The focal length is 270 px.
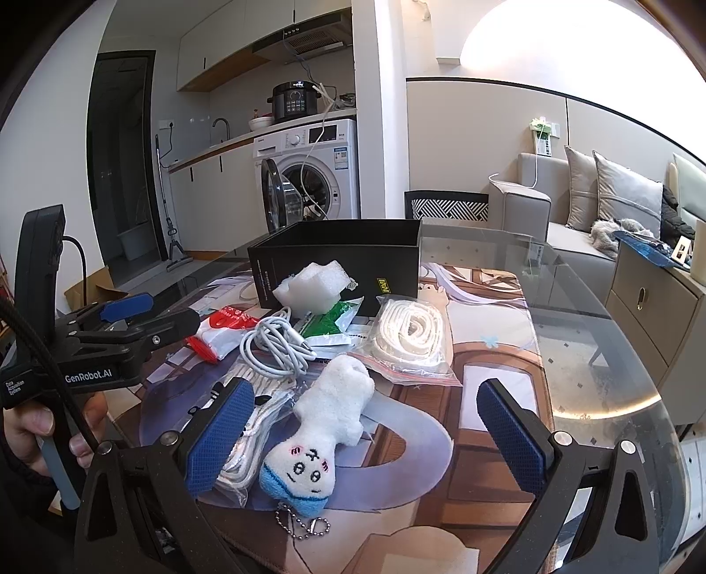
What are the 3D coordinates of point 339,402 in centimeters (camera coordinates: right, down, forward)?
(-1.4, 5.0, 13.3)

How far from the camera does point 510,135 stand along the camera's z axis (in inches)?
48.37

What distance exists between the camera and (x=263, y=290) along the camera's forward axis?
0.934 ft

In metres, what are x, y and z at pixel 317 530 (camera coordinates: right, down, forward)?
(-0.024, 0.112, 0.098)

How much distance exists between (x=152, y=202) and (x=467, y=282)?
2.549 m

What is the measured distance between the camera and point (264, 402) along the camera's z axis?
14.8 cm

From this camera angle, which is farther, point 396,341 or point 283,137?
point 283,137

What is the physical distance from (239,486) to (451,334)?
206mm

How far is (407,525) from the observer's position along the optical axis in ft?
0.328

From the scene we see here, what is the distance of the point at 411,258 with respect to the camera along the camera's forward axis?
218mm

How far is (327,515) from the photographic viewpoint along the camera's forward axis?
107 millimetres

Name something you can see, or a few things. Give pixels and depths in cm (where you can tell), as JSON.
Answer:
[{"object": "white plush keychain", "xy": [324, 424], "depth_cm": 12.6}, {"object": "open black box", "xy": [343, 258]}, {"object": "glass table", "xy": [587, 353]}, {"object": "coiled white cable", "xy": [274, 345]}, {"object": "bagged white rope", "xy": [411, 327]}, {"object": "foam block", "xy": [316, 287], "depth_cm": 20.5}]

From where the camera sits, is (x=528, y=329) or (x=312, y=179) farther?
(x=312, y=179)

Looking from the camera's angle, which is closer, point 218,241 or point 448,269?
point 448,269

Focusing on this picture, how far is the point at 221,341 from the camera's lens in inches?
8.59

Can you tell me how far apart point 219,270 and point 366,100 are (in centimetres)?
108.4

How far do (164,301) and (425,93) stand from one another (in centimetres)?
176.7

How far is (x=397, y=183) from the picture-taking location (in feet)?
4.516
